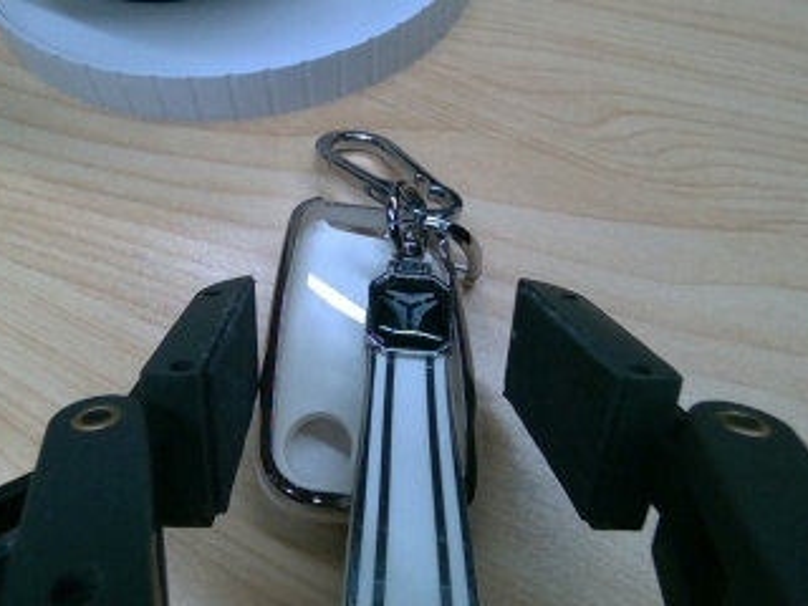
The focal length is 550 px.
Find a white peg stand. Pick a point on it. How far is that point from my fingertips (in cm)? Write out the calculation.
Where the fingertips would meet: at (383, 334), depth ~ 11.2 cm
White peg stand: at (193, 59), depth ~ 14.7 cm
Forward = object depth - fingertip depth = 14.7 - 11.2 = 3.5 cm
Right of the fingertips ~ -4.8 cm
Down from the fingertips ~ -7.2 cm
Distance = sqrt(forward**2 + right**2 + down**2) = sqrt(3.5**2 + (-4.8)**2 + (-7.2)**2) = 9.3 cm
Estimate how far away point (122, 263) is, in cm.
13.4
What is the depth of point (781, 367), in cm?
11.8
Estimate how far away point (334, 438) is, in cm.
8.8
